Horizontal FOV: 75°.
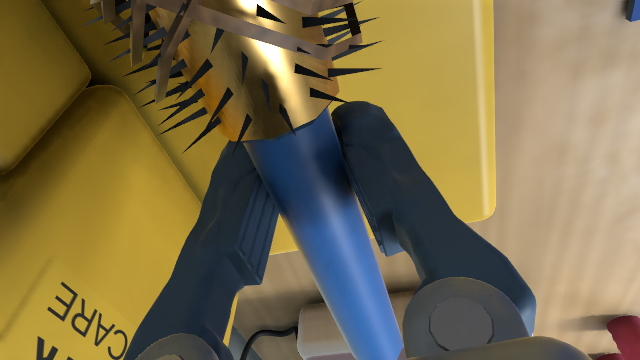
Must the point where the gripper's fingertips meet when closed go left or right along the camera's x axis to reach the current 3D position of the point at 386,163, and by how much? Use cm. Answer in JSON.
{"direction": "right", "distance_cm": 1.9}

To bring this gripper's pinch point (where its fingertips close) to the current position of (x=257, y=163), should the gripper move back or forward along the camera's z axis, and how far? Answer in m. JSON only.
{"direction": "back", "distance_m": 0.024}

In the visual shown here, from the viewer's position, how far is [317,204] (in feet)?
0.336

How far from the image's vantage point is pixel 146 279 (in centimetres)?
16.2

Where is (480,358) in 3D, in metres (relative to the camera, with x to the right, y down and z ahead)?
(0.017, 0.019, 0.045)

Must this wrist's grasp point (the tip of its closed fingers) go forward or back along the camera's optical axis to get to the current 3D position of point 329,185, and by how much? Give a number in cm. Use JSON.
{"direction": "back", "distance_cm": 2.2}

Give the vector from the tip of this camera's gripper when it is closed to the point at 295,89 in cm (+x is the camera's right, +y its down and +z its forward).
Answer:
(-0.1, -0.8, -4.4)

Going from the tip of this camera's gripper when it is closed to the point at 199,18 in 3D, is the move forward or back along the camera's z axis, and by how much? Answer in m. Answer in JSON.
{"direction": "back", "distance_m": 0.063}

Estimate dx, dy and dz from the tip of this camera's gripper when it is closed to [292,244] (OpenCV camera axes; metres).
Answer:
(-0.013, 0.048, 0.124)

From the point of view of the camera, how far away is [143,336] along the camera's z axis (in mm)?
80

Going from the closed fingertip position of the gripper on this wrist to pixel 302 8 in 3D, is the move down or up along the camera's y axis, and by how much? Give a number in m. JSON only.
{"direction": "up", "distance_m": 0.017}

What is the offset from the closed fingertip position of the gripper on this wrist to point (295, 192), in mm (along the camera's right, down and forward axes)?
(-2, 12, -23)

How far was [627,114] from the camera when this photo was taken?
249mm

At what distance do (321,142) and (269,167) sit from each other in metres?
0.013

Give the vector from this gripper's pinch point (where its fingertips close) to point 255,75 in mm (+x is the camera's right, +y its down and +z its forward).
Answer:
(-8, -9, -49)

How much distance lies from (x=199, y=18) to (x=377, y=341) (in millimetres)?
128

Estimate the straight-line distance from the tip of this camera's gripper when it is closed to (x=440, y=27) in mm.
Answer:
77

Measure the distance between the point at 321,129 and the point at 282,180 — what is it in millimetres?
15

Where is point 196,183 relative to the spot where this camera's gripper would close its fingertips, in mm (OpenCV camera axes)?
(-61, 11, 92)

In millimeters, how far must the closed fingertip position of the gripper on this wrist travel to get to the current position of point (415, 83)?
73
